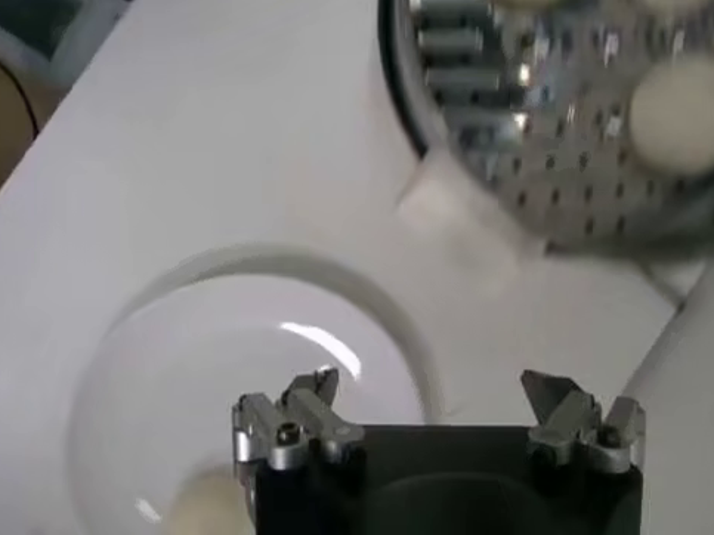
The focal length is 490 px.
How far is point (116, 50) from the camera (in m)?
0.411
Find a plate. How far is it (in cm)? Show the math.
Pixel: (221, 342)
Opposite edges: (68, 451), (378, 323)
Size in the image = √((378 - 68)² + (451 - 323)²) = 335 px
True size ≈ 29.8 cm
Distance from the camera = focal length · true size / size in the image = 490 · 29.8 / 335 = 43.6 cm
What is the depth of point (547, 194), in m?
0.340
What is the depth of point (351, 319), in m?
0.467
